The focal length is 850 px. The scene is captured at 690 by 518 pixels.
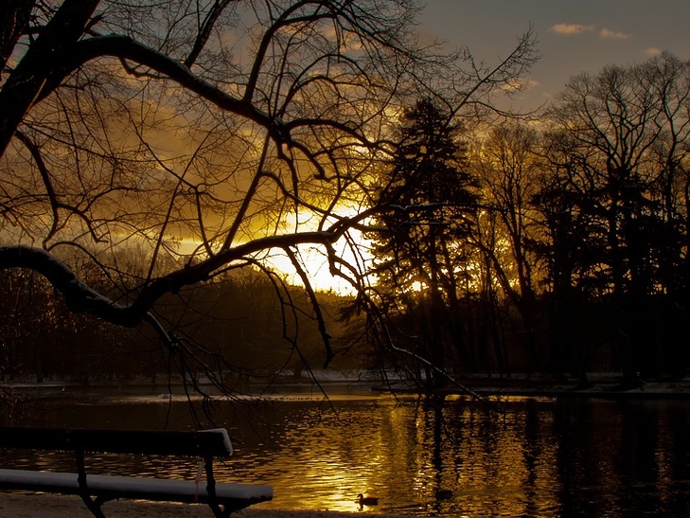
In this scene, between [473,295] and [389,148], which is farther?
[473,295]

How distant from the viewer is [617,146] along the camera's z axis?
39552 millimetres

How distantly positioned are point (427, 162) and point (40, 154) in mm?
6067

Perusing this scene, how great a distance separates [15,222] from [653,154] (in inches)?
1367

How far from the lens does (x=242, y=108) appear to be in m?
10.8

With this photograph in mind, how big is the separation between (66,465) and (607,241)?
26680 millimetres

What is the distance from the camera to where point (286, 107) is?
1075 cm

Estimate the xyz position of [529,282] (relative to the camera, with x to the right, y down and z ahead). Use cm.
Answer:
(981, 126, 4433)

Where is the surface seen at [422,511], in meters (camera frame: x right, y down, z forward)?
(1.11, 3.60, 11.97)

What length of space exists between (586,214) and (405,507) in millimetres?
23930

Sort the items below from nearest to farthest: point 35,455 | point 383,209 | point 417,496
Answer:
point 383,209 → point 417,496 → point 35,455

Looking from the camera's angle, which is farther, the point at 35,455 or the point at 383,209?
the point at 35,455

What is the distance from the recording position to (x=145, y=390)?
5936cm

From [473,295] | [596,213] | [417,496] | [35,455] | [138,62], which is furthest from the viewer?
[596,213]

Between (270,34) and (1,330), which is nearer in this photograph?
(270,34)

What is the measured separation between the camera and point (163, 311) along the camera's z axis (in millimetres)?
12381

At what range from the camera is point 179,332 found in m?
11.4

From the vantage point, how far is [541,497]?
12731 mm

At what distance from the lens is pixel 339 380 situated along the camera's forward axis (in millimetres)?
65076

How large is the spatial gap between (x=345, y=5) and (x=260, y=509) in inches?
244

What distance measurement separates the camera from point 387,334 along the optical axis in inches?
378

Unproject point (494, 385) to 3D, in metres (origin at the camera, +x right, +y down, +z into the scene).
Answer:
(7.41, 6.27, 41.37)

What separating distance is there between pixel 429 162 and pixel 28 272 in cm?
738
